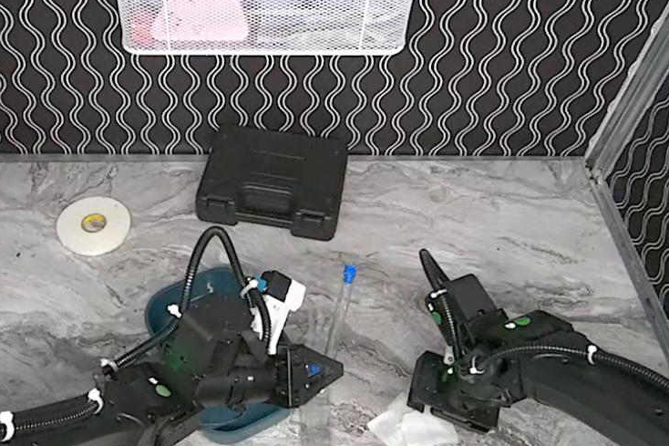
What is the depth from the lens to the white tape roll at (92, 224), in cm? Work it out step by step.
Edge pixels: (68, 248), (117, 200)
Real size: about 11.5 cm
Size in pixels = sqrt((117 - 68)^2 + (248 - 200)^2) = 69 px
Focal length: about 680 px
Depth = focal length * real size / size in pixels = 680 * 11.5 / 69 = 113.3 cm
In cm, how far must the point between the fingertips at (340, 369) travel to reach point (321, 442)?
15.6
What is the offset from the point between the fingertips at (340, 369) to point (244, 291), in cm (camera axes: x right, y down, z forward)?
-11.3, -9.7, -5.1
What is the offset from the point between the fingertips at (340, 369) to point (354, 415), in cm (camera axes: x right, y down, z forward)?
3.8, 8.9, 13.0
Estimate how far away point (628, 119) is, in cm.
116.7
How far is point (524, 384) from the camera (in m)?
0.632
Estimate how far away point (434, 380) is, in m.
0.814
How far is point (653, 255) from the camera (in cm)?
111.3
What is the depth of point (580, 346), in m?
0.610
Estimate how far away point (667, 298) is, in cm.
108.7
